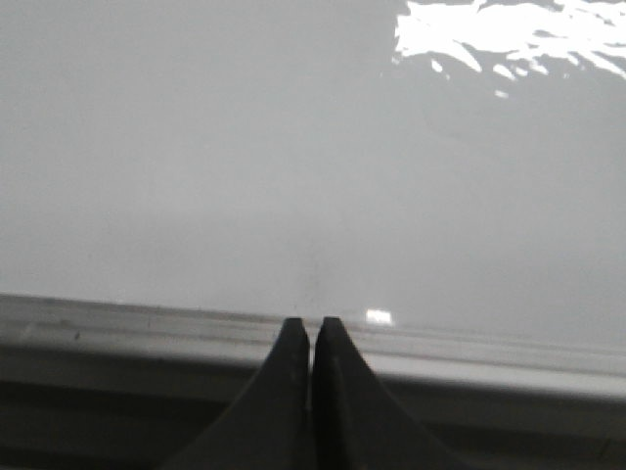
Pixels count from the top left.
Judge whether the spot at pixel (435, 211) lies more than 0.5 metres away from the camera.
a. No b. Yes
a.

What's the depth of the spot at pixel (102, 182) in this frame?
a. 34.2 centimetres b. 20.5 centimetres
b.

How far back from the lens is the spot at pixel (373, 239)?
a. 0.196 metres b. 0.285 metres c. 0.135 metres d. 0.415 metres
a.

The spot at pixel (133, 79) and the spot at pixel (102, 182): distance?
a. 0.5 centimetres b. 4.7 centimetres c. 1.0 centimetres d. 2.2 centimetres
b.

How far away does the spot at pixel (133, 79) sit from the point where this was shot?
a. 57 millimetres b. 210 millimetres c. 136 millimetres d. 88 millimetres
b.

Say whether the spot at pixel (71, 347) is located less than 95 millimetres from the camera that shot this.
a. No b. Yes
a.

